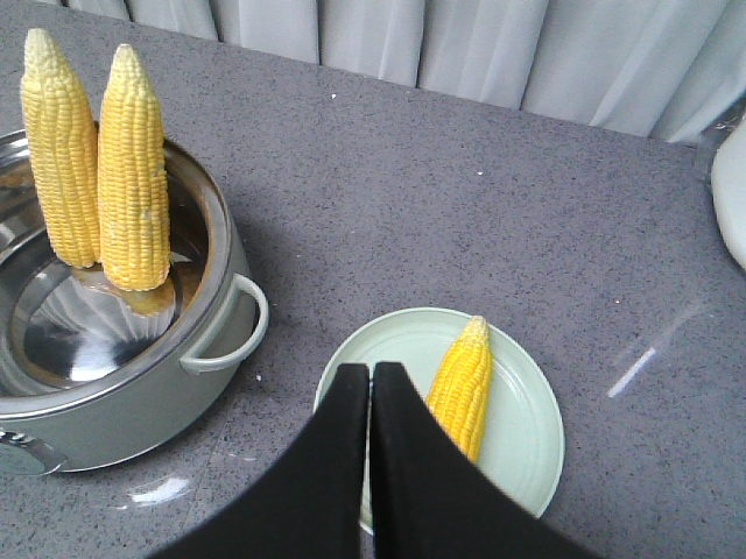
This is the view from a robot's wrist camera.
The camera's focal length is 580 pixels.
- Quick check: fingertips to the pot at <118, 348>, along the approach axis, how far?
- 304 millimeters
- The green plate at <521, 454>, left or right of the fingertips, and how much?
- right 118 millimeters
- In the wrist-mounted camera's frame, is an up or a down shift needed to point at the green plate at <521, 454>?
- down
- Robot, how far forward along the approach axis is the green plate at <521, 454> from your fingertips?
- 255 millimeters
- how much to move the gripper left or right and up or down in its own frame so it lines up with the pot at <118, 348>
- left 195 millimeters; down 160 millimeters
